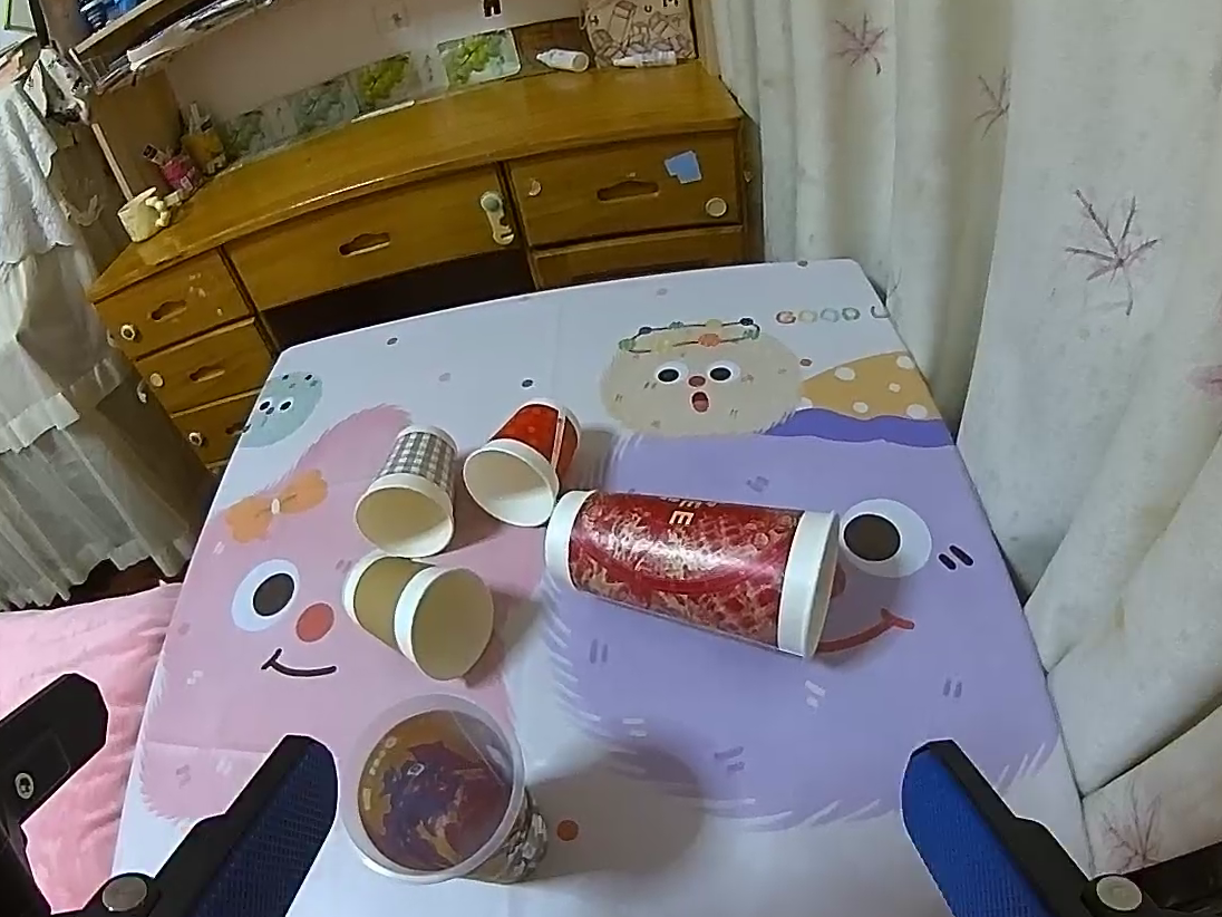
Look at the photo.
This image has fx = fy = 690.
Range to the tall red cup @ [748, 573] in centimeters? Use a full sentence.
The camera depth at the tall red cup @ [748, 573] is 39.2 centimetres.

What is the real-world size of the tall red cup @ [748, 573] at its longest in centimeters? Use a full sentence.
The longest measurement of the tall red cup @ [748, 573] is around 18.4 centimetres.

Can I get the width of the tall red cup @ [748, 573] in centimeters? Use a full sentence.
The width of the tall red cup @ [748, 573] is 7.6 centimetres.

